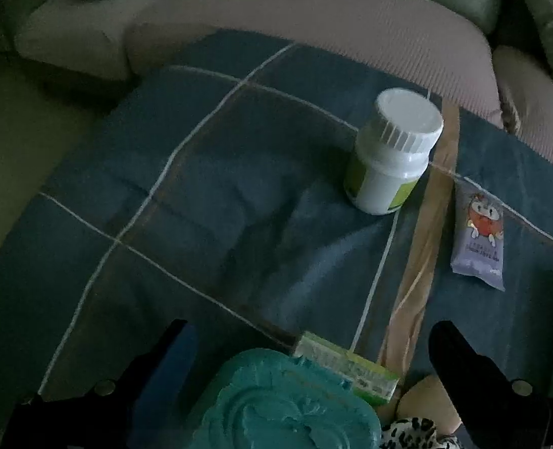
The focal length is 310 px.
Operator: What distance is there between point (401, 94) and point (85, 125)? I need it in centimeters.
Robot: 99.1 cm or so.
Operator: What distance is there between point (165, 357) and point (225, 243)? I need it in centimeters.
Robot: 14.5 cm or so.
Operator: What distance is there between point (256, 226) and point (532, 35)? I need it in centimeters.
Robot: 92.8 cm or so.
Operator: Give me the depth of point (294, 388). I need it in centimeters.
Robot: Point (294, 388) sits about 11.9 cm away.
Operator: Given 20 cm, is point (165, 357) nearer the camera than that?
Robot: Yes
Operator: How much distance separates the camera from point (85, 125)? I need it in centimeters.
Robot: The camera is 83.8 cm from point (85, 125).
